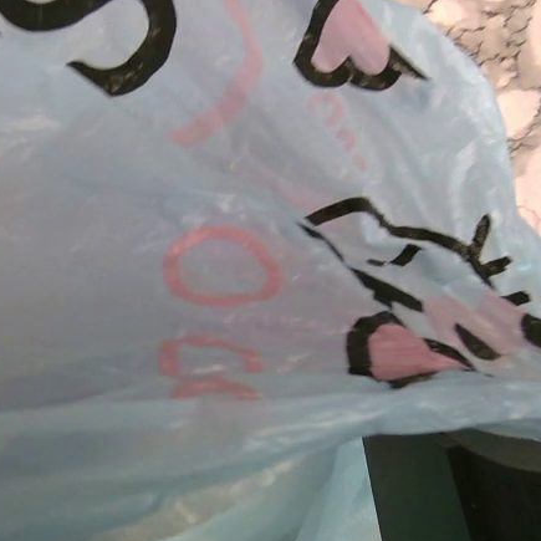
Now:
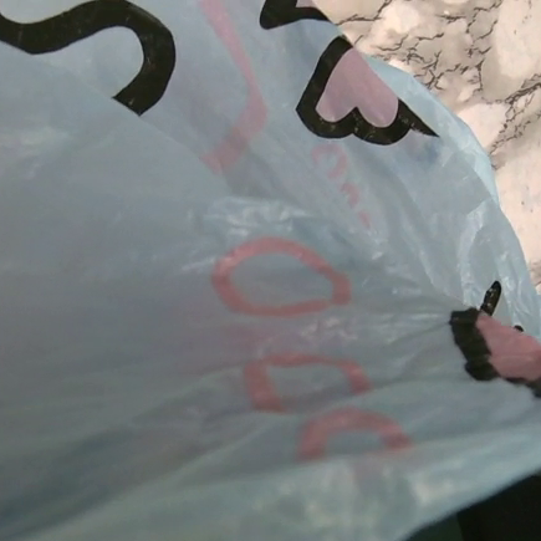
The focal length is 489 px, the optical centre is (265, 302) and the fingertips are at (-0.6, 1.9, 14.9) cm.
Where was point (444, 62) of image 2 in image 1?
[485, 52]
